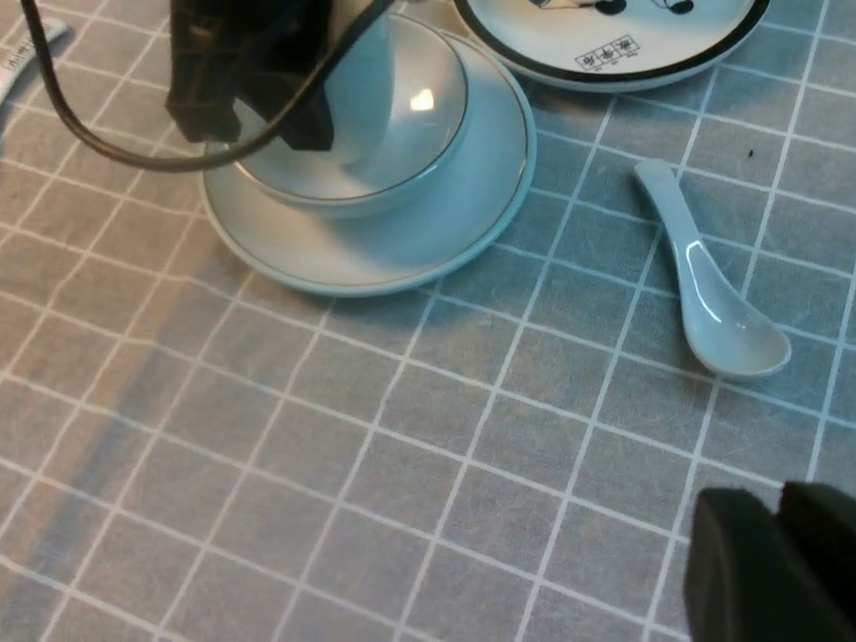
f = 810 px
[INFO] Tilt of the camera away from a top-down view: 28 degrees
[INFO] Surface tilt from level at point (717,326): 19 degrees
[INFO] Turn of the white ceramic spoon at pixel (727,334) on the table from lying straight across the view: 69 degrees
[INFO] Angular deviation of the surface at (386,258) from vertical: 77 degrees
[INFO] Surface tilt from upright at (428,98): 80 degrees
